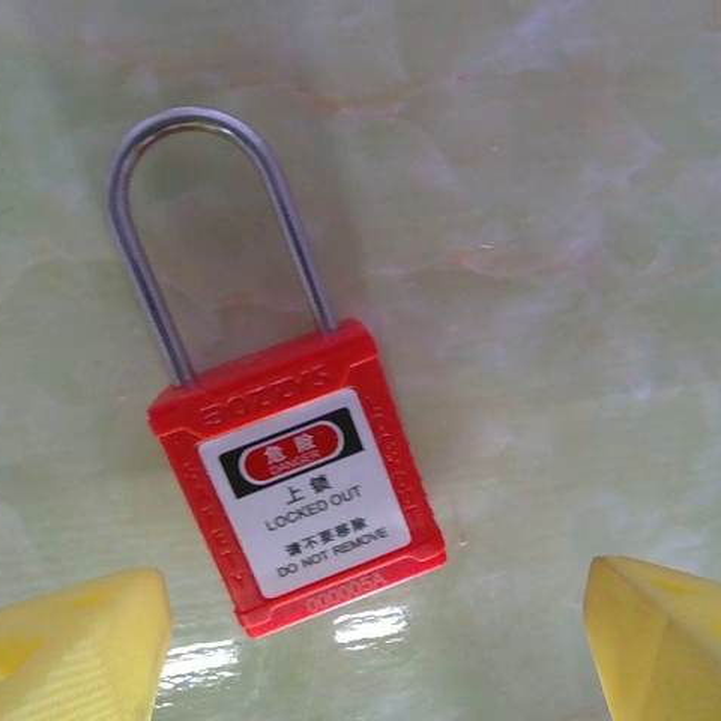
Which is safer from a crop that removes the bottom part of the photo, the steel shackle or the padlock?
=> The steel shackle
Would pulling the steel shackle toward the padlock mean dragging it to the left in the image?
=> No
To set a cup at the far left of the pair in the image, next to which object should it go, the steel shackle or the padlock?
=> The steel shackle
